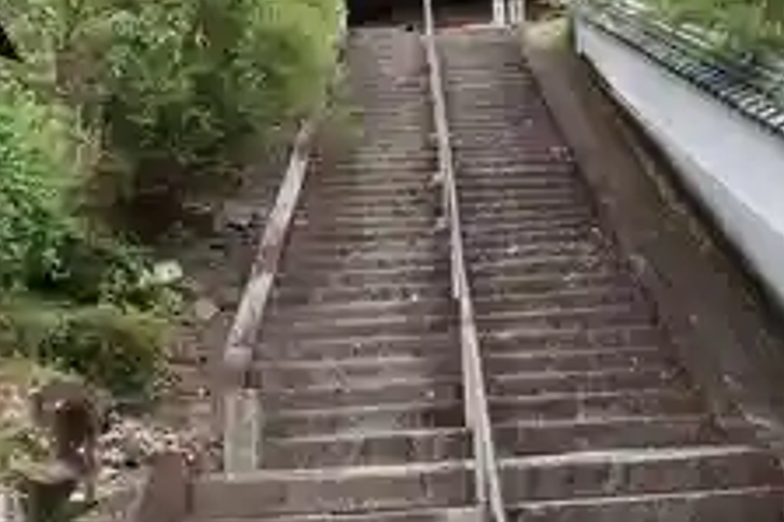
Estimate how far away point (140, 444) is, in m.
7.098
